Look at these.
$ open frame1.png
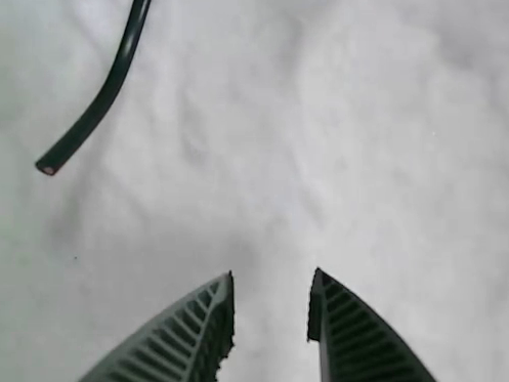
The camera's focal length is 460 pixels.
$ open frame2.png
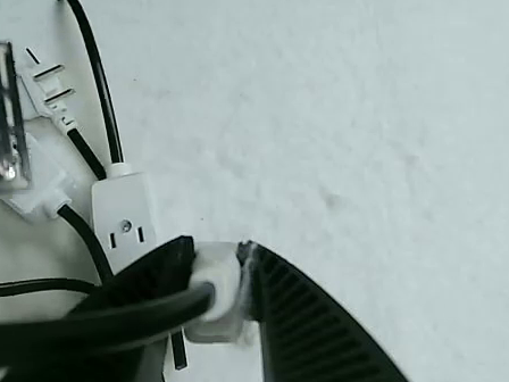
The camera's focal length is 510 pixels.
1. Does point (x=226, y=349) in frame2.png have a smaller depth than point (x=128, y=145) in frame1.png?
no
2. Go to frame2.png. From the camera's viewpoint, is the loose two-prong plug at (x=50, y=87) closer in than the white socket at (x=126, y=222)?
no
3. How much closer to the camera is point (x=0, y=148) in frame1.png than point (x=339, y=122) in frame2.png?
0.119 metres
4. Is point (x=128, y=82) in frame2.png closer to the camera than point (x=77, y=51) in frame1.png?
no
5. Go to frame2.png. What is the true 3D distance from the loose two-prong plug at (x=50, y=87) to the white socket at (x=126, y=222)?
0.092 metres
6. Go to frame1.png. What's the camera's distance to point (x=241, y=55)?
0.136 metres
